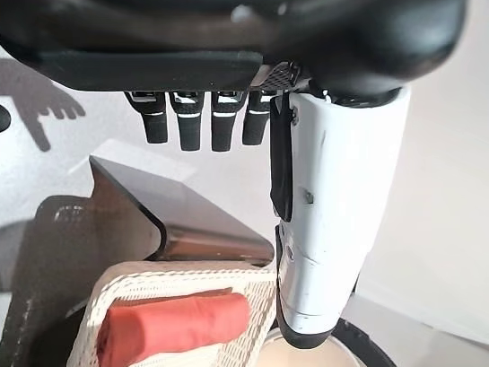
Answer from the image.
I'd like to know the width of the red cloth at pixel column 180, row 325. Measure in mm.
Maybe 71 mm.
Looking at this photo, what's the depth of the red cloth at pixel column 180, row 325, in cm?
Approximately 35.2 cm.
